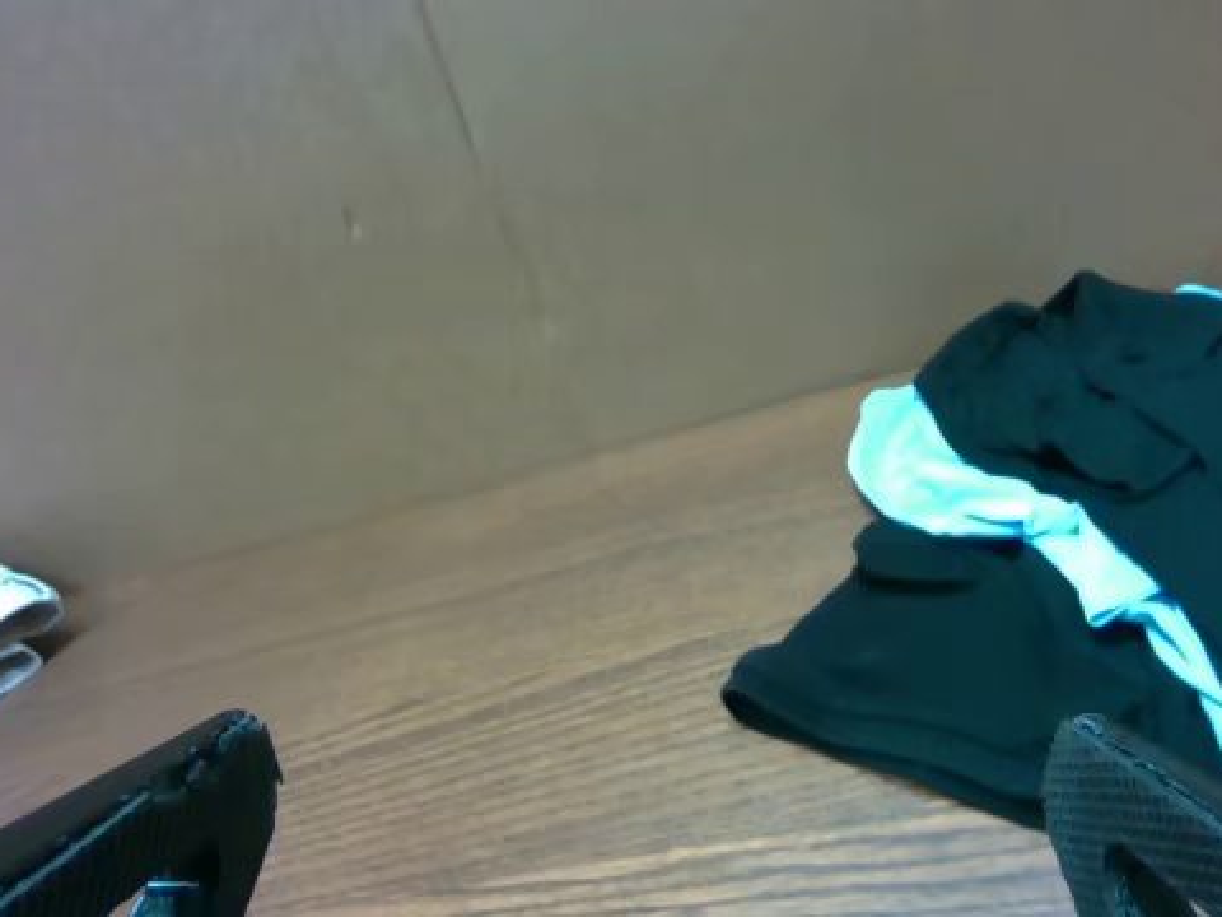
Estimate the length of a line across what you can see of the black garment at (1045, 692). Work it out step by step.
True size ≈ 17.0 cm
Edge pixels: (815, 610), (1220, 755)
Size in pixels = √((1220 - 815)² + (755 - 610)²) = 430 px
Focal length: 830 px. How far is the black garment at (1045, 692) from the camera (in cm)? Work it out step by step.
Distance = focal length × true size / size in pixels = 830 × 17.0 / 430 = 32.8 cm
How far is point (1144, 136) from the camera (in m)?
0.537
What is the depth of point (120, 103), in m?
0.526
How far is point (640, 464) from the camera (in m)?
0.610
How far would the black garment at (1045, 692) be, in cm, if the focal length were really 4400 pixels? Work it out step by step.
Distance = focal length × true size / size in pixels = 4400 × 17.0 / 430 = 174.0 cm
